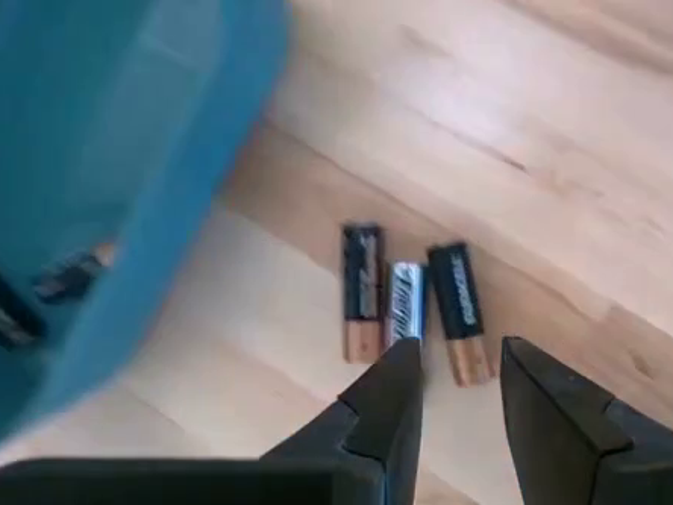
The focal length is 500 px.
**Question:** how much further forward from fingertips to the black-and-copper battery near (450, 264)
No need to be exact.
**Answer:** Still 6 centimeters.

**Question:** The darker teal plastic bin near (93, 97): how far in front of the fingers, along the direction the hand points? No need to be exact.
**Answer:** Around 11 centimeters forward.

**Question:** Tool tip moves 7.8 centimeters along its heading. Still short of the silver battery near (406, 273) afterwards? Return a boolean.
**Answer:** false

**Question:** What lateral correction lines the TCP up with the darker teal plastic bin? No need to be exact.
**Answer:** 14 centimeters to the left, more or less.

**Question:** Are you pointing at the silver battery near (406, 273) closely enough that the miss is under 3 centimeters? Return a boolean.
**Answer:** true

